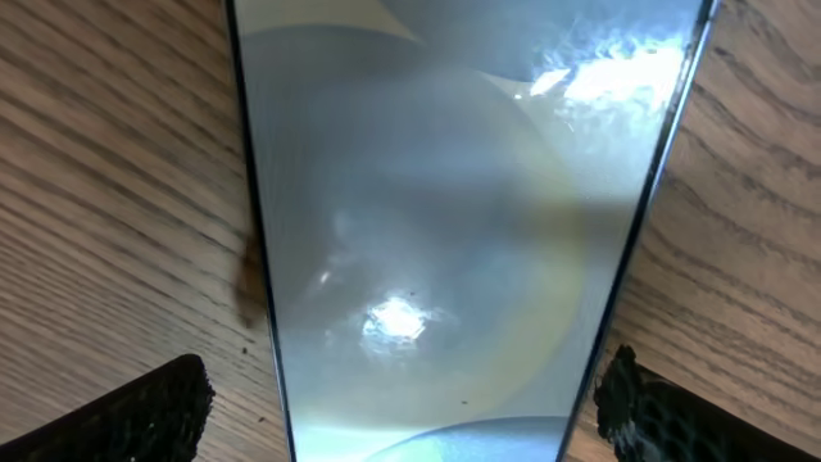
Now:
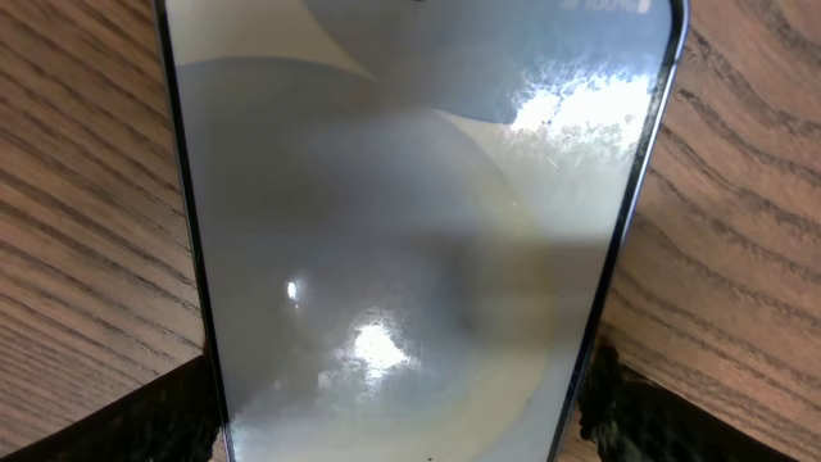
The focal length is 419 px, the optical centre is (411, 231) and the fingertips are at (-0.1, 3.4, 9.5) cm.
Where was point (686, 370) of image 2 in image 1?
[712, 323]
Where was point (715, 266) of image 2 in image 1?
[742, 222]
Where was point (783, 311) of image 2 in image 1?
[811, 267]
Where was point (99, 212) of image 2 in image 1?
[166, 173]
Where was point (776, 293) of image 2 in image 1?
[805, 248]
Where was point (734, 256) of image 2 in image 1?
[763, 212]
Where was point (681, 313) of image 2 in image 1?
[708, 269]
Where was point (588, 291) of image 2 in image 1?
[612, 262]
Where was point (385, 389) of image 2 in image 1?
[418, 341]
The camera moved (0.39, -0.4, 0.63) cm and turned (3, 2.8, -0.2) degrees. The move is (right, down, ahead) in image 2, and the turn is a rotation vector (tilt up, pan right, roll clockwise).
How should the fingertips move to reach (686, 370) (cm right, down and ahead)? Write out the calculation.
In image 1: (712, 323)
Lens distortion: small
Corrected for the turn = (712, 323) rotated by (-3, -2.8, 0.2) degrees = (685, 344)
Disparity in y = 344 − 370 = -26 px
Pixels from centre = 344 − 231 = 113 px
Depth = (focal length × move down − pixels from centre × move ahead) / disparity = (419 × (-0.4) − 113 × 0.63) / (-26) = (-167.6 − 71.19) / (-26) = -238.79 / (-26) = 9.2 cm
Right of the camera = (x − centre x) × depth / focal length = (686 − 411) × 9.2 / 419 = 6.0 cm
Down from the camera = (y − centre y) × depth / focal length = (370 − 231) × 9.2 / 419 = 3.1 cm
From the fingertips = (right, down, depth) − fingertips = (6.0, 3.1, 9.2) − (-0.1, 3.4, 9.5) = (6.1, -0.3, -0.3) cm
Is that point where the fingertips would close? no
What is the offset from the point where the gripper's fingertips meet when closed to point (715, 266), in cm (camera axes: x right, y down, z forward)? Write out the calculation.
In image 1: (742, 222)
Lens distortion: small
Corrected for the turn = (742, 222) rotated by (-3, -2.8, 0.2) degrees = (710, 245)
Disparity in y = 245 − 266 = -21 px
Pixels from centre = 245 − 231 = 14 px
Depth = (focal length × move down − pixels from centre × move ahead) / disparity = (419 × (-0.4) − 14 × 0.63) / (-21) = (-167.6 − 8.82) / (-21) = -176.42 / (-21) = 8.4 cm
Right of the camera = (x − centre x) × depth / focal length = (715 − 411) × 8.4 / 419 = 6.1 cm
Down from the camera = (y − centre y) × depth / focal length = (266 − 231) × 8.4 / 419 = 0.7 cm
From the fingertips = (right, down, depth) − fingertips = (6.1, 0.7, 8.4) − (-0.1, 3.4, 9.5) = (6.2, -2.7, -1.1) cm
Is that point where the fingertips would close? no
